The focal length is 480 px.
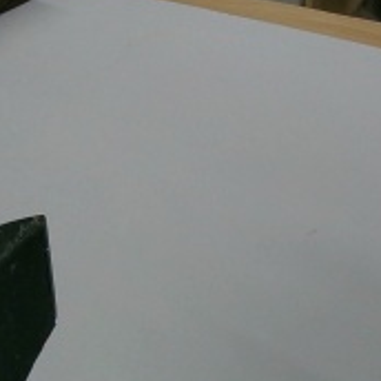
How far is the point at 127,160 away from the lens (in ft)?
1.02

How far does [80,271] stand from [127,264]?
0.078ft

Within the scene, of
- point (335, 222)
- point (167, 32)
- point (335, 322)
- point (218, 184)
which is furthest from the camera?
point (167, 32)

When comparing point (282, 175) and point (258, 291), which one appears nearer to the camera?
point (258, 291)

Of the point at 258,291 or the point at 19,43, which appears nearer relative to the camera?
the point at 258,291

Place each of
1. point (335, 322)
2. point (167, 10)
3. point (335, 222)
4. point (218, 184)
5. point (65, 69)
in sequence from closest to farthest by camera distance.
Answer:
1. point (335, 322)
2. point (335, 222)
3. point (218, 184)
4. point (65, 69)
5. point (167, 10)

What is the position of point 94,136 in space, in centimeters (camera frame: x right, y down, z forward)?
(-6.5, -3.7, 33.6)

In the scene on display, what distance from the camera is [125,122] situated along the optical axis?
0.34 meters

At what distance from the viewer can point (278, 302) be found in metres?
0.22

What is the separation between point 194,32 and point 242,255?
26.8cm

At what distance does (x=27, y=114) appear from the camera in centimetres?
36.4

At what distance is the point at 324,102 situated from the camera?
1.126 ft

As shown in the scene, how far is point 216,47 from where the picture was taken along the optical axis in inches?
16.51

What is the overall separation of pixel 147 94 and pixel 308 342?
233 millimetres

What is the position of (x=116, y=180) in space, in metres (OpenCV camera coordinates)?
(-0.045, -0.006, 0.298)

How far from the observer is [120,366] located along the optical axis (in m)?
0.21

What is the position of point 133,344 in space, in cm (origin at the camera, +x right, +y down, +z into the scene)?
(-2.5, 6.9, 21.4)

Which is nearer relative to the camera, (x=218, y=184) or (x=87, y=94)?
(x=218, y=184)

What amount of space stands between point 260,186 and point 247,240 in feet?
0.14

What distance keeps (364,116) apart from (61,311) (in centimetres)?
23.2

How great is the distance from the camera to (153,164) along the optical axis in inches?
12.06

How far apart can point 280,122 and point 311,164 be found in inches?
1.90

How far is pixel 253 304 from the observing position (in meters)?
0.22
